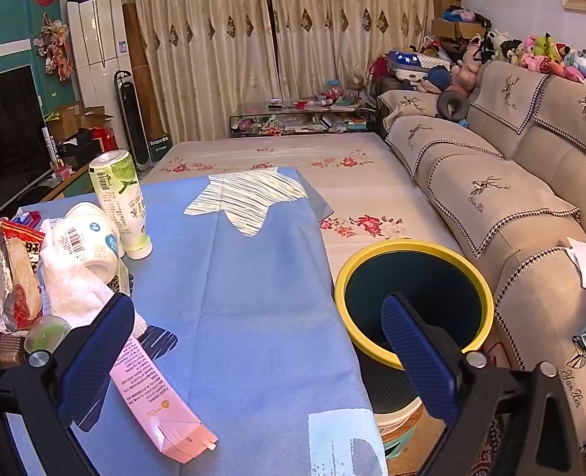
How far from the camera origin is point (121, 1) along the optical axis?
5.580 ft

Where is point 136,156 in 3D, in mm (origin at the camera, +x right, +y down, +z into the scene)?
(-1376, -708, 2315)

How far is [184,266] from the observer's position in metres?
0.375

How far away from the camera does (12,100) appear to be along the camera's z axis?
1141 millimetres

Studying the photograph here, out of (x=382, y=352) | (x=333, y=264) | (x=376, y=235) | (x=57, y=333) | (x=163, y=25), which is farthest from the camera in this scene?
(x=163, y=25)

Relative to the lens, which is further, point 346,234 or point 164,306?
point 346,234

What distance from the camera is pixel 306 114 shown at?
247.4 centimetres

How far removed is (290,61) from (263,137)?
855 millimetres

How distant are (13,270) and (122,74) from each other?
2.464m

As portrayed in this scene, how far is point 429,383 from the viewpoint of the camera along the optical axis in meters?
0.075

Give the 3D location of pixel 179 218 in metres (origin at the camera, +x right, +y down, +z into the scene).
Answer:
(-0.184, -0.030, 0.464)

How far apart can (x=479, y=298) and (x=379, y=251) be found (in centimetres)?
17.9

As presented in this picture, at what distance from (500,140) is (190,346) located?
6.251 ft

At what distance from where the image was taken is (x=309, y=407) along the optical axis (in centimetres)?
23.0

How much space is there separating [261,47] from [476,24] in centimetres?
196.6

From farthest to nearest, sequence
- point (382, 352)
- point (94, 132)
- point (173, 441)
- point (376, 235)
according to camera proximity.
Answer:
point (94, 132), point (376, 235), point (382, 352), point (173, 441)

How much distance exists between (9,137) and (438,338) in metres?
2.266

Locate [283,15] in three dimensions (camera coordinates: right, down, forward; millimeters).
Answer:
(-24, -2028, 2200)

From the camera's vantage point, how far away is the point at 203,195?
499 millimetres

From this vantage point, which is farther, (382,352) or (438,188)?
(438,188)

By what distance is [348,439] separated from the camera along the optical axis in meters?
0.204

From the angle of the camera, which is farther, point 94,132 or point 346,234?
point 94,132

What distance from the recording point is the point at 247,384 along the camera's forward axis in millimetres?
248
